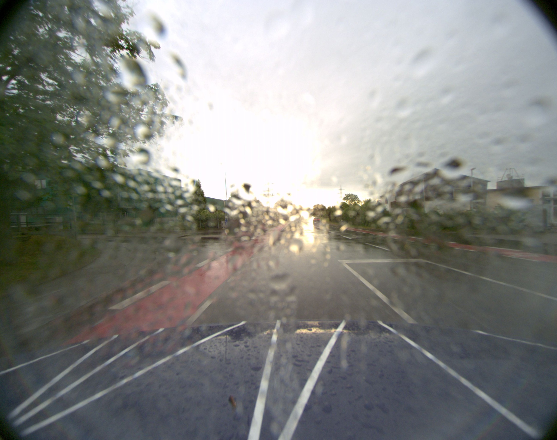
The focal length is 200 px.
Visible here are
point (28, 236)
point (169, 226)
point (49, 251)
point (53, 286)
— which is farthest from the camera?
point (169, 226)

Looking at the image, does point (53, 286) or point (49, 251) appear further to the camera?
point (49, 251)

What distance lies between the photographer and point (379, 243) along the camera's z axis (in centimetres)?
2656

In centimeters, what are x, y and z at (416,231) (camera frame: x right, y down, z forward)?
(1502, 99, 2149)

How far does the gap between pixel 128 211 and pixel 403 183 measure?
50.5 meters

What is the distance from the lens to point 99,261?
299 inches

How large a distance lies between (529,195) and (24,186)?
45.7m

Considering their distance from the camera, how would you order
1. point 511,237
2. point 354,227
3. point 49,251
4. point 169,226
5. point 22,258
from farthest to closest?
point 354,227, point 169,226, point 511,237, point 49,251, point 22,258

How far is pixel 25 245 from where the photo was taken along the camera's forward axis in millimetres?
7513

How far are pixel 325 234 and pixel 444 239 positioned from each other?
1307 cm

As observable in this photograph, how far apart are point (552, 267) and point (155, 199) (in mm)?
31929

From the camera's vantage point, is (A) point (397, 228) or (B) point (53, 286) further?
(A) point (397, 228)

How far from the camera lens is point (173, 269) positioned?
6.72 meters

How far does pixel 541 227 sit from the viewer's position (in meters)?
17.5

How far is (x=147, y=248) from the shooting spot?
36.6ft

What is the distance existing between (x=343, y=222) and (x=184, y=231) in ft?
102

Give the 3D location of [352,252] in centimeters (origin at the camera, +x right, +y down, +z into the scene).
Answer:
(344, 142, 921)

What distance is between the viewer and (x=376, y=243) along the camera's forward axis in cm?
2663

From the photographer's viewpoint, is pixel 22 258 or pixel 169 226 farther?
pixel 169 226

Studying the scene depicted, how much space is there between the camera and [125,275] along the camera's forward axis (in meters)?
5.64

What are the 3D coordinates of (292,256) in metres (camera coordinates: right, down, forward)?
(0.57, 1.52, 8.65)

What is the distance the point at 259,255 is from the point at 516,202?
124 feet

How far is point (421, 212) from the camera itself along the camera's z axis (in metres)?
21.6
